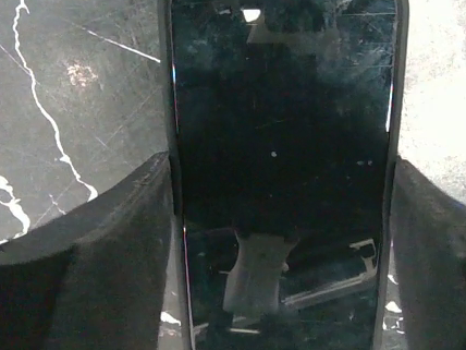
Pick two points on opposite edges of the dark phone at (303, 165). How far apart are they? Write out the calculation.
Actual size ≈ 7.0 cm
Endpoints: (173, 165), (392, 165)
Size in the image = 392 − 173 = 219 px
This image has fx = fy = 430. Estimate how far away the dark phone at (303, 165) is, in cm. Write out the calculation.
Depth = focal length × actual size / size in the image = 430 × 7.0 / 219 = 13.7 cm
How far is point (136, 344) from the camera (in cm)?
10.5
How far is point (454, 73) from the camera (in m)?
0.141
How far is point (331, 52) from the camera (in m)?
0.128
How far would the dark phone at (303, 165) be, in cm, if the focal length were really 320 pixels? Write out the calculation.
Depth = focal length × actual size / size in the image = 320 × 7.0 / 219 = 10.2 cm
